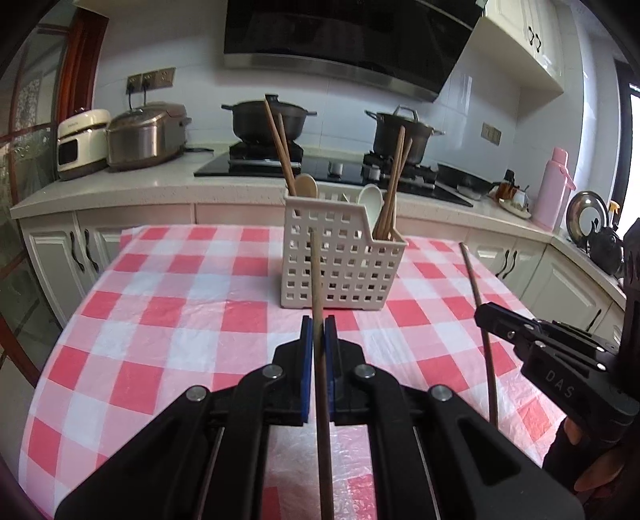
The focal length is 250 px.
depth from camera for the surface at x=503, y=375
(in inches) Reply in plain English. The surface at x=503, y=375 is at a depth of 9.4in.
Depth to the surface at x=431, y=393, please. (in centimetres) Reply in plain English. The camera is separated from the surface at x=431, y=393 by 6.7cm.
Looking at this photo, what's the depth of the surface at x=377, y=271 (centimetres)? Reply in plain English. From where the picture was taken, the surface at x=377, y=271 is about 29.5cm away.
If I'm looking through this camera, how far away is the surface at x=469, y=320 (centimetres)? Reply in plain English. Seen from the camera, the surface at x=469, y=320 lies at a depth of 33.6cm.
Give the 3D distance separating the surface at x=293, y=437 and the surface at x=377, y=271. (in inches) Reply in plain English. The straight-line distance between the surface at x=293, y=437 and the surface at x=377, y=271 is 8.1in.
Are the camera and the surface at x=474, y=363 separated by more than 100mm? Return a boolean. true
